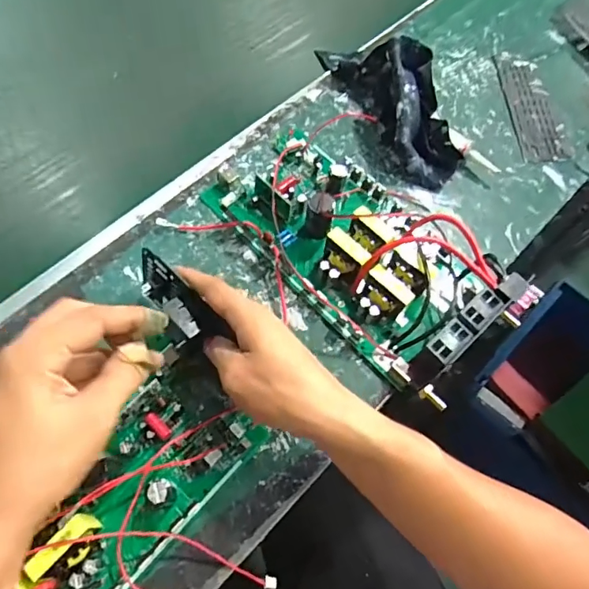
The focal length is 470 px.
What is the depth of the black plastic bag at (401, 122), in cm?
48.7
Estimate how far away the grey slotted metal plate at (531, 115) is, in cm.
52.7
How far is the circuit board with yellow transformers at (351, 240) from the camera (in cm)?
41.9
